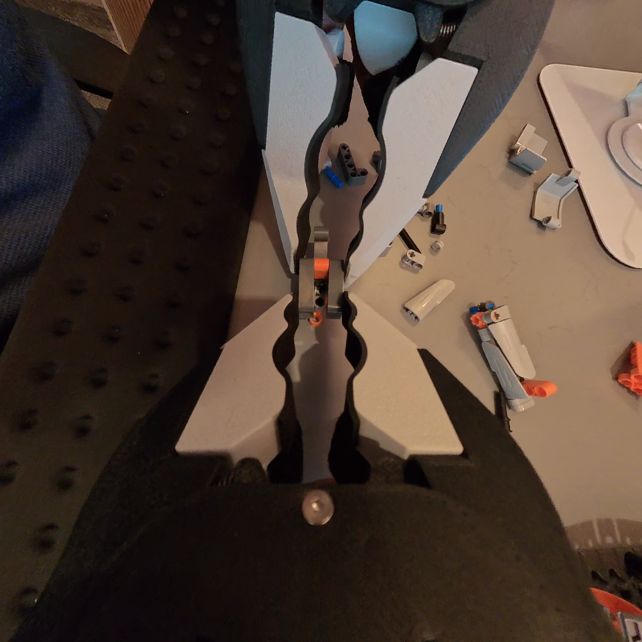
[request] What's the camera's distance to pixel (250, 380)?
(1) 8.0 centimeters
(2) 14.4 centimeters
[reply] (1) 8.0 centimeters
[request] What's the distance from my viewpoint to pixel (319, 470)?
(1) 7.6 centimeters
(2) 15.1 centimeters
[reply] (2) 15.1 centimeters
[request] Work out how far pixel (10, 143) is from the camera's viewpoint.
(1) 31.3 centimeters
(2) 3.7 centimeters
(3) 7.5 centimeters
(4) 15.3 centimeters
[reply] (4) 15.3 centimeters
